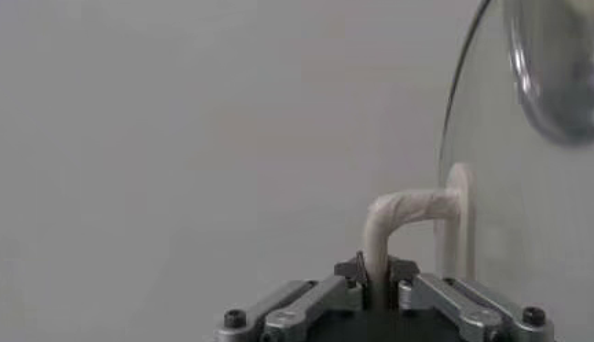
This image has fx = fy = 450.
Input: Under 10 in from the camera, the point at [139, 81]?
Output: nope
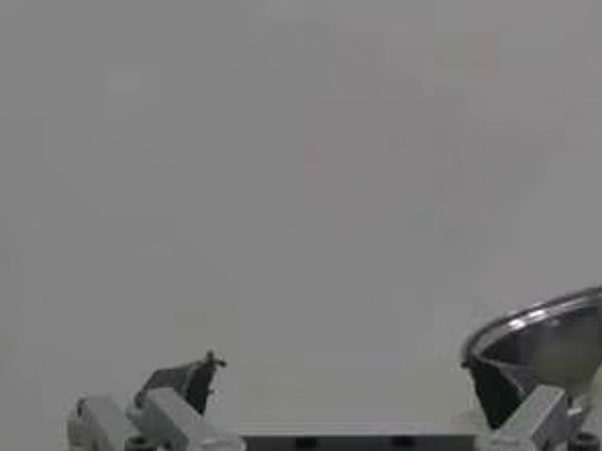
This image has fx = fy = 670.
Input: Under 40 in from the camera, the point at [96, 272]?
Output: yep
